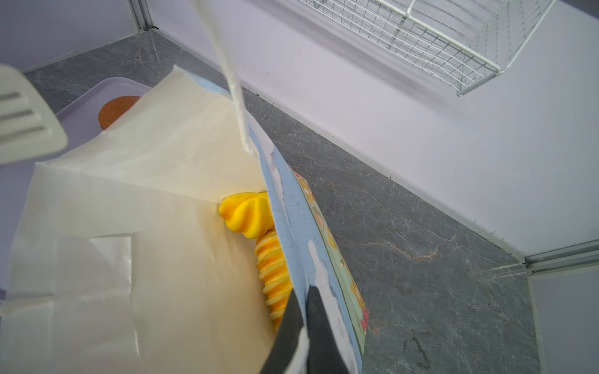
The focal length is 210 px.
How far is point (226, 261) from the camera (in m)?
0.262
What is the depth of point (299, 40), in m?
0.446
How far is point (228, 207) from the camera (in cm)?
27.5
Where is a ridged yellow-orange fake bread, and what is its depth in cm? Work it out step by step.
Pixel: (244, 209)
Edge pixels: (241, 193), (250, 238)
Span in pixels = √((250 − 241)² + (238 − 193)²) = 46 px
Physical span ≈ 5.6 cm
Depth = focal length × physical span ÷ span in pixels = 210 × 5.6 ÷ 46 = 25.6 cm
